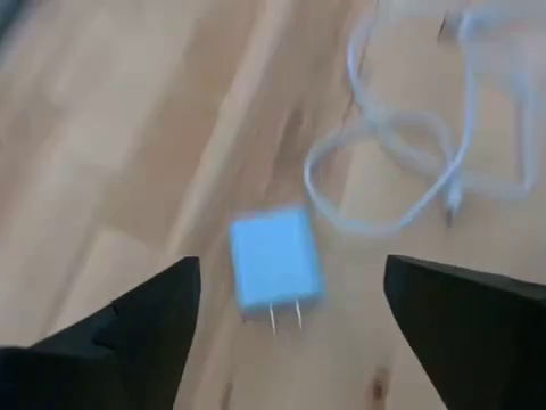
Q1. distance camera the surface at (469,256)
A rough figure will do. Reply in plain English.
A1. 8 inches, roughly.

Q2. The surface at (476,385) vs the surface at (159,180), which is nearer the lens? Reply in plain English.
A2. The surface at (476,385) is nearer the lens.

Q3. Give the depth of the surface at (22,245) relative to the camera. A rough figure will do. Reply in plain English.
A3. Looks like 8 inches.

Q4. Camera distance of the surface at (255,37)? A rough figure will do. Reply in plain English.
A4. Roughly 10 inches from the viewpoint.

